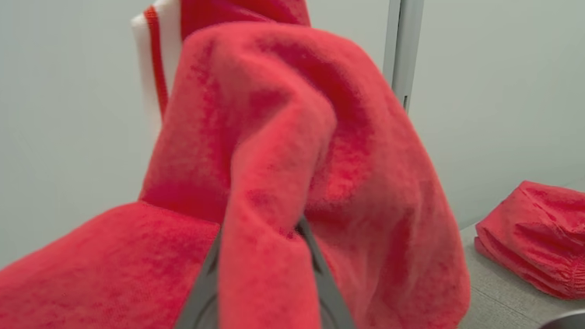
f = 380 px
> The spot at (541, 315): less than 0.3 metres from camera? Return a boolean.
False
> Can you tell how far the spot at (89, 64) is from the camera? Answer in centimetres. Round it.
45 centimetres.
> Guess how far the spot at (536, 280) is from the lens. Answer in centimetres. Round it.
44 centimetres.
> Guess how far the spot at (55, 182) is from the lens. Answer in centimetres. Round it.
47 centimetres.
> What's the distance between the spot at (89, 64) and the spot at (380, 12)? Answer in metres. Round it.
0.49 metres.
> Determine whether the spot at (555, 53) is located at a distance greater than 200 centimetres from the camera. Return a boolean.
False
